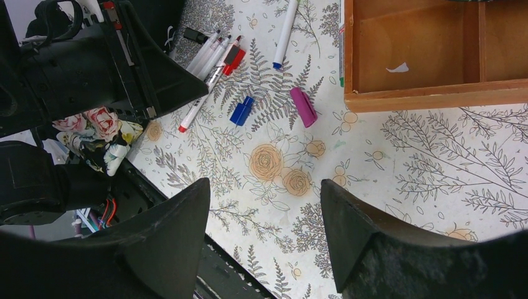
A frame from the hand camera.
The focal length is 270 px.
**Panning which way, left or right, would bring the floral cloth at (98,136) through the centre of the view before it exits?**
left

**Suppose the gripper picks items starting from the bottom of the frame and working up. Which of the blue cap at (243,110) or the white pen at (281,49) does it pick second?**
the white pen

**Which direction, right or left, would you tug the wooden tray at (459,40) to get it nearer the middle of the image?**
left

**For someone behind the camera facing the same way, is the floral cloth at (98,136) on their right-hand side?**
no

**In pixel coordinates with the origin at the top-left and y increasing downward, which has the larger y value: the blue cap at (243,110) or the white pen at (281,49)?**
the blue cap

